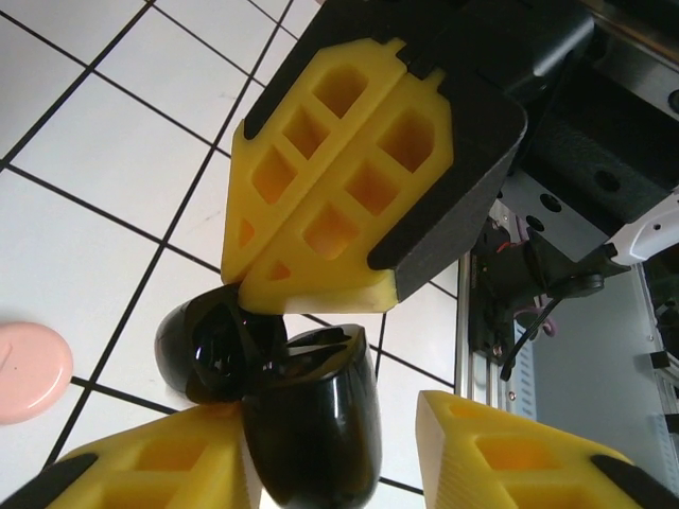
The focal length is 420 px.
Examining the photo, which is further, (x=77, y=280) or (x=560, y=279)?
(x=560, y=279)

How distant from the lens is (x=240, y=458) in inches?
2.73

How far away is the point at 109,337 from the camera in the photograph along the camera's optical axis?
24.8cm

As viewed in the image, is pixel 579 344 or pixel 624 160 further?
pixel 579 344

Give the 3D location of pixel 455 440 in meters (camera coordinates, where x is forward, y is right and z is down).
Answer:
(0.069, 0.020, 0.030)

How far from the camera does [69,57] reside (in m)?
0.30

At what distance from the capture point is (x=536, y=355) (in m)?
0.53

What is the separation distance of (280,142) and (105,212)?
0.23 meters

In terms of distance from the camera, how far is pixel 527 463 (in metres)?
0.07

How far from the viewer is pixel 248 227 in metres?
0.10

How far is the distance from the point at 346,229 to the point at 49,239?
236mm

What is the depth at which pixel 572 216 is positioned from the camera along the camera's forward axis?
0.360 ft

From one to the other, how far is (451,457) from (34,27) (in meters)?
0.37

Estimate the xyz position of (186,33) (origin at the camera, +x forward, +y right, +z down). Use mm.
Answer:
(369, -134, -198)

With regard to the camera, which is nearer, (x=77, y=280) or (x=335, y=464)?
(x=335, y=464)

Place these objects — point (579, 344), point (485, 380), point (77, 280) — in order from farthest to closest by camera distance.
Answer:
point (579, 344), point (485, 380), point (77, 280)

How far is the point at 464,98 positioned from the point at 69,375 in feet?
0.77

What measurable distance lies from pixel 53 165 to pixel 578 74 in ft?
0.95

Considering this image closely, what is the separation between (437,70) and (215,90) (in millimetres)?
331

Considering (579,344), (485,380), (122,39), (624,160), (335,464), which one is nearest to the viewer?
(335,464)

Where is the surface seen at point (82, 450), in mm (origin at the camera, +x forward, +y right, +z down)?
(65, -40, 30)

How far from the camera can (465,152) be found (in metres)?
0.08

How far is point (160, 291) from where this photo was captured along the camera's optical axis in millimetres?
276
